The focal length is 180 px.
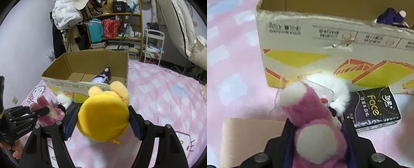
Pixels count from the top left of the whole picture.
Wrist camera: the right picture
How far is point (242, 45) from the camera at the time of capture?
25.7 cm

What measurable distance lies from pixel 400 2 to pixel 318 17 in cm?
20.5

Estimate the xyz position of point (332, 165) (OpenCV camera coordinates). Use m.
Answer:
(0.012, 0.046, 0.092)

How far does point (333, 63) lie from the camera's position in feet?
0.57

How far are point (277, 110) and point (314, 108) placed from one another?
0.11 meters

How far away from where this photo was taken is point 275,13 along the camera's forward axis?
0.12 metres

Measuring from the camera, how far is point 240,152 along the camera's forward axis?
0.13 meters

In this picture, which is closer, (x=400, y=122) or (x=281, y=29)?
(x=281, y=29)

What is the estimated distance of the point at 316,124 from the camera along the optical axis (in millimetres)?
95

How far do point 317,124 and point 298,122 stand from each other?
0.59 inches

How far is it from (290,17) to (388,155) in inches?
6.89

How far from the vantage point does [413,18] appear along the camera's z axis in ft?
0.89

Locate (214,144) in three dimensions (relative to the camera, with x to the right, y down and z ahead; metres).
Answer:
(-0.108, 0.068, 0.175)

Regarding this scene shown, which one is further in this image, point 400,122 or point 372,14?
point 372,14

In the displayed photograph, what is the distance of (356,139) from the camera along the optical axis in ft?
0.31

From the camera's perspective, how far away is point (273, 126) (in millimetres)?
147

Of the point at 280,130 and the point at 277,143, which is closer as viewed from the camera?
the point at 277,143
